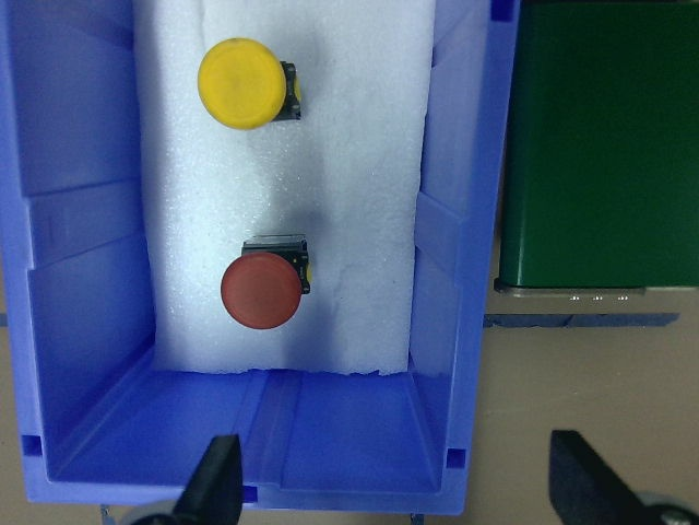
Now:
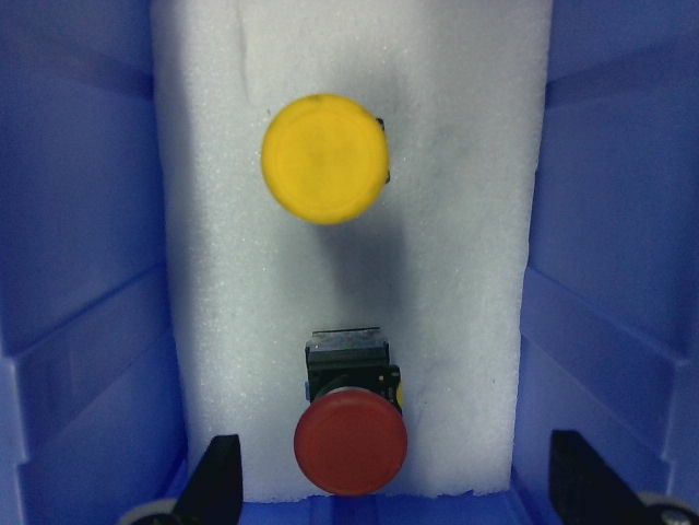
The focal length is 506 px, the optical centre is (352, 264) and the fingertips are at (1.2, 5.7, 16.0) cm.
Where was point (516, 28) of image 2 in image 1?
[409, 4]
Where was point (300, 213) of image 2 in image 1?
[224, 120]
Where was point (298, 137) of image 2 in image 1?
[222, 66]
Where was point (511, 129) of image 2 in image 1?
[406, 82]
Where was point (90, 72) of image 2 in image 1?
[86, 24]
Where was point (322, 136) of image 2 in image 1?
[238, 65]
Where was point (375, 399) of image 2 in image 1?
[281, 261]
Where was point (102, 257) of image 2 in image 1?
[91, 157]
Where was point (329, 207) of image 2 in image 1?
[243, 116]
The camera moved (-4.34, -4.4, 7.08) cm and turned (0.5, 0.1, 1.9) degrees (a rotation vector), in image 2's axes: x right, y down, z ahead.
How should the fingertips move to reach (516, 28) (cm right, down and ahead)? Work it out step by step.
In image 1: (409, 4)
Lens distortion: small
Corrected for the turn = (409, 4) rotated by (-0.5, -0.1, -1.9) degrees = (399, 8)
Parallax in x = 399 − 516 = -117 px
Pixels from centre = 399 − 352 = 47 px
Depth = (focal length × move right − pixels from centre × move ahead) / parallax = (506 × (-4.34) − 47 × 7.08) / (-117) = (-2196.04 − 332.76) / (-117) = -2528.8 / (-117) = 21.6 cm
Right of the camera = (x − centre x) × depth / focal length = (516 − 352) × 21.6 / 506 = 7.0 cm
Down from the camera = (y − centre y) × depth / focal length = (28 − 264) × 21.6 / 506 = -10.1 cm
Offset = (right, down, depth) − fingertips = (7.0, -10.1, 21.6) − (1.2, 5.7, 16.0) = (5.8, -15.8, 5.6) cm
Between the fingers? no
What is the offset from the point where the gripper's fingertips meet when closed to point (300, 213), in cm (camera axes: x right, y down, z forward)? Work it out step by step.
In image 1: (224, 120)
Lens distortion: small
Corrected for the turn = (224, 120) rotated by (-0.5, -0.1, -1.9) degrees = (219, 129)
Parallax in y = 129 − 213 = -84 px
Pixels from centre = 129 − 264 = -135 px
Depth = (focal length × move down − pixels from centre × move ahead) / parallax = (506 × (-4.4) − (-135) × 7.08) / (-84) = (-2226.4 − (-955.8)) / (-84) = -1270.6 / (-84) = 15.1 cm
Right of the camera = (x − centre x) × depth / focal length = (300 − 352) × 15.1 / 506 = -1.6 cm
Down from the camera = (y − centre y) × depth / focal length = (213 − 264) × 15.1 / 506 = -1.5 cm
Offset = (right, down, depth) − fingertips = (-1.6, -1.5, 15.1) − (1.2, 5.7, 16.0) = (-2.8, -7.2, -0.9) cm
Between the fingers? no
